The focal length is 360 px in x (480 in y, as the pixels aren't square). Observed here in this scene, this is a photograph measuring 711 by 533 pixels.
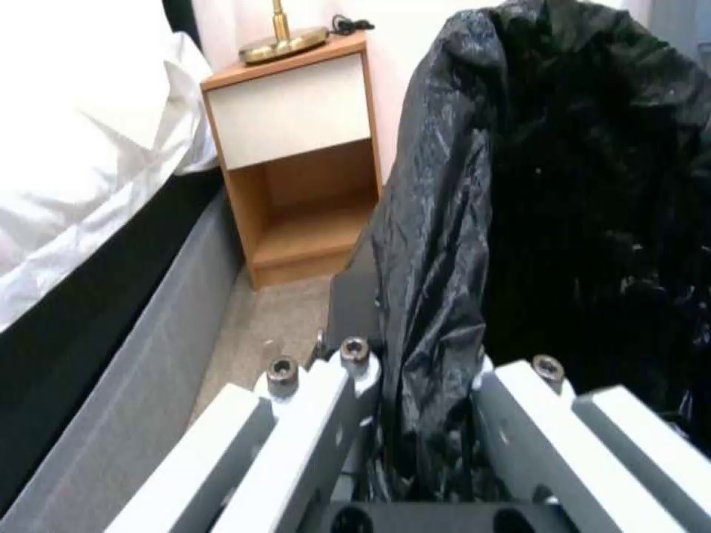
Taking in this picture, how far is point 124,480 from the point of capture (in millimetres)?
559

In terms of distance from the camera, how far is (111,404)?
1.806 feet

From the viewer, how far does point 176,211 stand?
33.76 inches

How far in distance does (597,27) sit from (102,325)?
705 millimetres

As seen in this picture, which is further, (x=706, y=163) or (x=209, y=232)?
(x=209, y=232)

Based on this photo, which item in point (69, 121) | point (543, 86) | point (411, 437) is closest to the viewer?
point (411, 437)

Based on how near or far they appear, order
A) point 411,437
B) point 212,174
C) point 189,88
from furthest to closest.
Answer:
point 212,174 → point 189,88 → point 411,437

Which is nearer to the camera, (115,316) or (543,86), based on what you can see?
(543,86)

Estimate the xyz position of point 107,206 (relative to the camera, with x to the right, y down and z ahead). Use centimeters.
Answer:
(-38.1, -6.6, 55.3)

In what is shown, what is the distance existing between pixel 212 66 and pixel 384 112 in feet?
1.818

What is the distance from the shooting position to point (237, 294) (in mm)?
1044

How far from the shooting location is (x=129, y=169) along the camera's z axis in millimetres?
597

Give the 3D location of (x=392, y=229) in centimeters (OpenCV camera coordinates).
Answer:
(1.2, -0.8, 11.3)

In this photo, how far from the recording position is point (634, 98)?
0.142 meters

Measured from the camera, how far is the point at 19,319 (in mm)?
462

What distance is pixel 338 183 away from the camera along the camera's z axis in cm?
124.4

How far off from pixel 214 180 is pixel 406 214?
42.17 inches

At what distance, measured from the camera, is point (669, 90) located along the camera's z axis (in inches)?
5.47

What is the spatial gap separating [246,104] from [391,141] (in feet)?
1.696

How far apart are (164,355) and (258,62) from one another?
55.0cm

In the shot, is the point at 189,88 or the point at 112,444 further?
the point at 189,88

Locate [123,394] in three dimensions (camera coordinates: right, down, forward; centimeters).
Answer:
(-37.0, 15.7, 57.5)

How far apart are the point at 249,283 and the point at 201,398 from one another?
0.342 metres
